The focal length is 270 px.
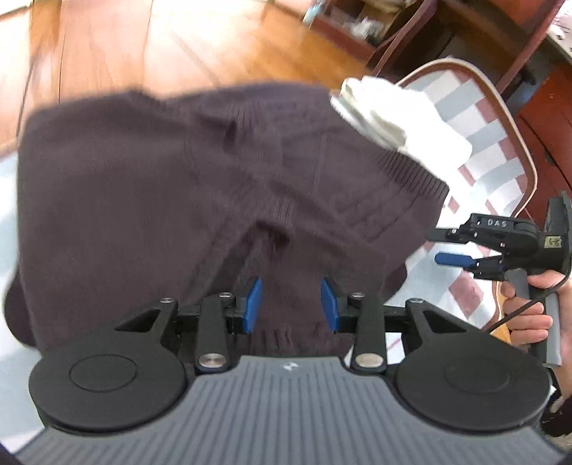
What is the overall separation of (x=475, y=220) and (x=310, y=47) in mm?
797

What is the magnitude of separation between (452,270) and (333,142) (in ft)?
0.892

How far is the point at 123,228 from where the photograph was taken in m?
0.187

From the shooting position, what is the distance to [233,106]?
326 mm

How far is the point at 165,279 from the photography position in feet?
0.584

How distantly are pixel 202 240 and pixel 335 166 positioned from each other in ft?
0.704

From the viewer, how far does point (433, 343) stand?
0.214 feet

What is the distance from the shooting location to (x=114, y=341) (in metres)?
0.062

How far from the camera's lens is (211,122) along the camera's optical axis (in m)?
0.281

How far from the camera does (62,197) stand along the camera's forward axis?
17.5 cm

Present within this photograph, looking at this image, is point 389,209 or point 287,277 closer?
point 287,277

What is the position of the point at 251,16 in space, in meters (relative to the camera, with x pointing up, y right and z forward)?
(0.787, -0.143, 0.754)

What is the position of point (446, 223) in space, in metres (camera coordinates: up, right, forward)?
(0.009, 0.312, 0.464)

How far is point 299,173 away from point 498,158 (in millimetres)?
672

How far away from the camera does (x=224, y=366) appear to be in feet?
0.201

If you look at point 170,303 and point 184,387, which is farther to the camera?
point 170,303

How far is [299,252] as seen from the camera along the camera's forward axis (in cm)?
23.9

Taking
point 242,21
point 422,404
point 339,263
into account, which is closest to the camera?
point 422,404

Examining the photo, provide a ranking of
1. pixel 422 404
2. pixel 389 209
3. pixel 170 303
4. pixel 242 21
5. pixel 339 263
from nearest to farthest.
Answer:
pixel 422 404, pixel 170 303, pixel 339 263, pixel 389 209, pixel 242 21

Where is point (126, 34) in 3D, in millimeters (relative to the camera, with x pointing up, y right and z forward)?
(457, -387, 409)

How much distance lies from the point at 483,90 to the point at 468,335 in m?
0.753

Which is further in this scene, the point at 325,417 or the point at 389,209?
the point at 389,209

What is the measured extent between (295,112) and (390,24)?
92.1cm
